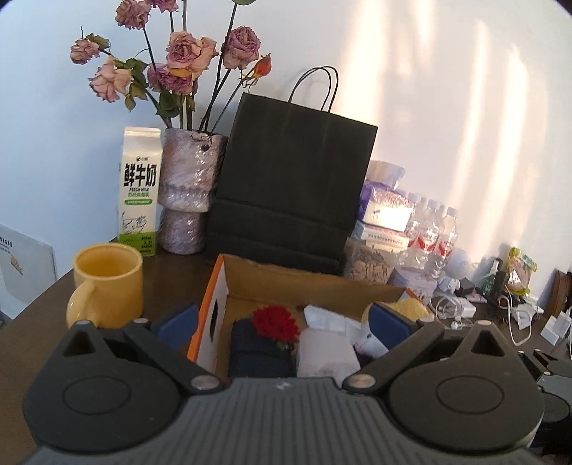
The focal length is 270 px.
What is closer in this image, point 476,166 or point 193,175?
point 193,175

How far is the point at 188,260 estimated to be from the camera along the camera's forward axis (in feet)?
1.620

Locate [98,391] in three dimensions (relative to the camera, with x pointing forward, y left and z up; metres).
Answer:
(0.045, 0.045, -0.037)

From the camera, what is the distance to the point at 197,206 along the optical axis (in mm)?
473

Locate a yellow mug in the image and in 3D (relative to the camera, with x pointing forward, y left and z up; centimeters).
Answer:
(107, 282), at (24.7, 19.5, -4.9)

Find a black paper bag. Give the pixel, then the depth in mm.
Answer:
(289, 186), 470 mm

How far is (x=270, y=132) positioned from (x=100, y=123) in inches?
17.78

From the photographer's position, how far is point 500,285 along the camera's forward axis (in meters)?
0.609

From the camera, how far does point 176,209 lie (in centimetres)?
46.1

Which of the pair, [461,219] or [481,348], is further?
[461,219]

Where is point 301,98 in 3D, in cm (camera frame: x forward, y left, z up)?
(51.3, -3.9, 29.9)

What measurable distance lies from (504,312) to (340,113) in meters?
0.708

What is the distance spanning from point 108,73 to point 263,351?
0.446 metres

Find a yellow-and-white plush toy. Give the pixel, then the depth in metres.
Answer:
[411,307], 0.353 metres

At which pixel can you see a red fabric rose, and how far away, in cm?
[275, 323], 29.3 cm

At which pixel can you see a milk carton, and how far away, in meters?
[139,189], 0.407 meters

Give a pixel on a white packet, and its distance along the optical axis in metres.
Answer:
[327, 352], 0.264 metres

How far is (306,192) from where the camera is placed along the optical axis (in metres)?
0.471

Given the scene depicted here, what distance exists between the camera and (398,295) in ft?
1.454

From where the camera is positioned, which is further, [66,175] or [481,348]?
[66,175]

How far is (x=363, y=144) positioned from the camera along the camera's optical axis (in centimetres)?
43.6

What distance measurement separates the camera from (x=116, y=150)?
0.533 meters

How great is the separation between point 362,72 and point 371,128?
19.2 centimetres
